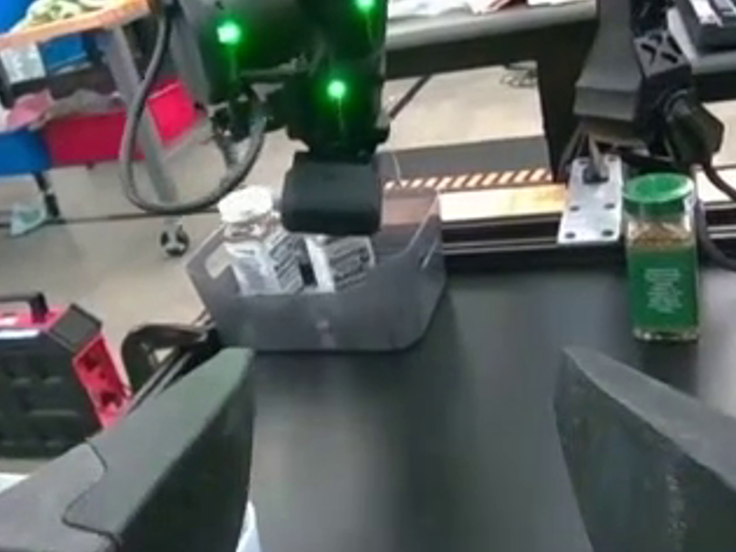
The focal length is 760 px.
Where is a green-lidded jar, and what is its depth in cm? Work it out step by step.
Position in the image: (655, 192)
Opposite edges: (658, 174), (664, 340)
Apparent size = √((664 − 658)² + (340 − 174)²) = 166 px
Actual size ≈ 11.2 cm
Distance = focal length × actual size / apparent size = 760 × 11.2 / 166 = 51.3 cm
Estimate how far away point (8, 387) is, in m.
1.98
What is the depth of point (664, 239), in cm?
48.2
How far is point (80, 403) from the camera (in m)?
1.93
